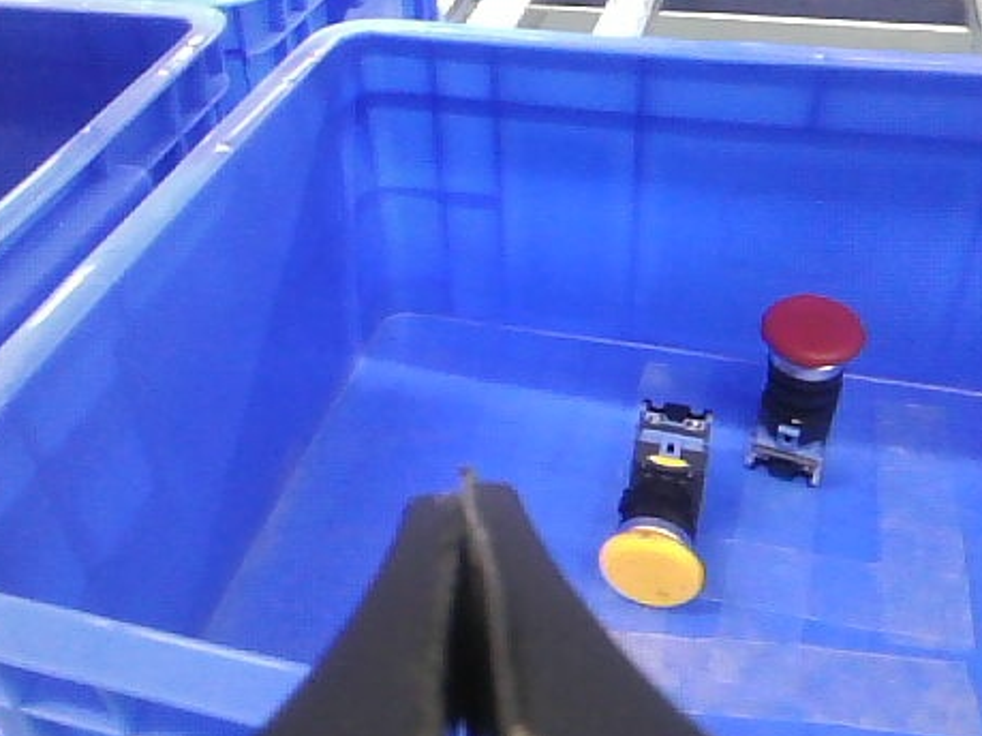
Were the red button at (807, 328) swapped with the yellow button at (651, 563), would the red button at (807, 328) move toward the left side of the frame?
Answer:
yes
Once the image is turned upside down by a half-turn rotation, is the red button at (807, 328) on the right or left of the yellow button at (651, 563)?
Answer:
left
Viewed upside down, would the red button at (807, 328) look lower in the photo than the yellow button at (651, 563)?
Answer:
yes
